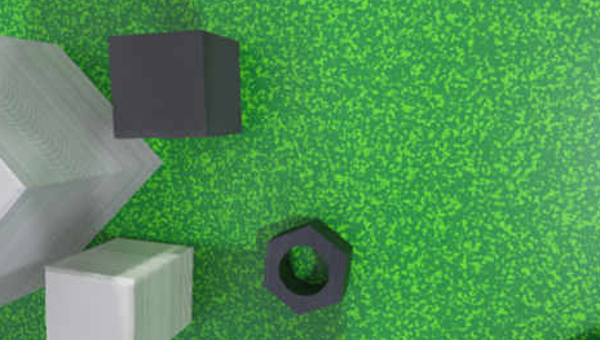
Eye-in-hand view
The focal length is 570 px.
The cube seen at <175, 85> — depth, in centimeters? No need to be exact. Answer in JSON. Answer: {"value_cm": 17}
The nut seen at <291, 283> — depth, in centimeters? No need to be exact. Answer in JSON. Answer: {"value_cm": 19}
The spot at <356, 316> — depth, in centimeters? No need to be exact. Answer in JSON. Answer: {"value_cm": 19}
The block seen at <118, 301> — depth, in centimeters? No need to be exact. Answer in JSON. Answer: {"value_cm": 16}
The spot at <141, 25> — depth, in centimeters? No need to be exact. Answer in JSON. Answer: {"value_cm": 20}
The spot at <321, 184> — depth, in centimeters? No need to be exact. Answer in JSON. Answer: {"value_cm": 19}
